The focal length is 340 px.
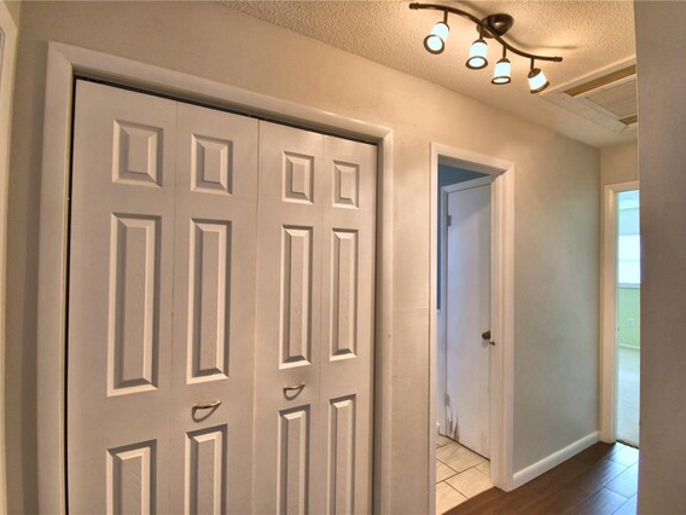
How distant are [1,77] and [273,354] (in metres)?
1.18

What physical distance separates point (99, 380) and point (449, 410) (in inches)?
98.9

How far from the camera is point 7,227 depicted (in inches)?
38.8

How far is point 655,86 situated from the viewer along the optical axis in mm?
358

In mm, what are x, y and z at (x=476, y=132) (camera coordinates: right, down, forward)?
(786, -737, 1976)

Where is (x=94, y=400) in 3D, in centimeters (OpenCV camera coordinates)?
(-80, 46, 109)

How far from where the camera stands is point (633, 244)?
5.23m

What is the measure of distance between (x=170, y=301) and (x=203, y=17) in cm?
105

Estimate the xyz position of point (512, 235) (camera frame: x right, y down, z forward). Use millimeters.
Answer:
(1078, -142, 2129)

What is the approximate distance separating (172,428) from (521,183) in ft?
7.60

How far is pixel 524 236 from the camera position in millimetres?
2217

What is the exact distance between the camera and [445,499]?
2068mm

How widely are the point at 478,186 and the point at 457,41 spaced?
120cm

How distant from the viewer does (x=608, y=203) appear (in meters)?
2.73

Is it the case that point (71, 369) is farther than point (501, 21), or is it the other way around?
point (501, 21)

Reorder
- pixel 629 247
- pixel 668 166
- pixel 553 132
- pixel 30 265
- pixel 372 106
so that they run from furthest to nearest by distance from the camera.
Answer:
pixel 629 247 > pixel 553 132 > pixel 372 106 > pixel 30 265 > pixel 668 166

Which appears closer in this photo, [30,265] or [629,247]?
[30,265]

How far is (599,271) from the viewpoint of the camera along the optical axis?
9.04 ft

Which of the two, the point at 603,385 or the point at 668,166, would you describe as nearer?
the point at 668,166

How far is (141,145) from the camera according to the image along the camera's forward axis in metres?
1.15

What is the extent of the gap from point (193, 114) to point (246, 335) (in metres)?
0.86

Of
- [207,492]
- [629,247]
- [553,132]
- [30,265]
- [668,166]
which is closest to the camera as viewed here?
[668,166]

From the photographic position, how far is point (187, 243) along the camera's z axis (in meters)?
1.22
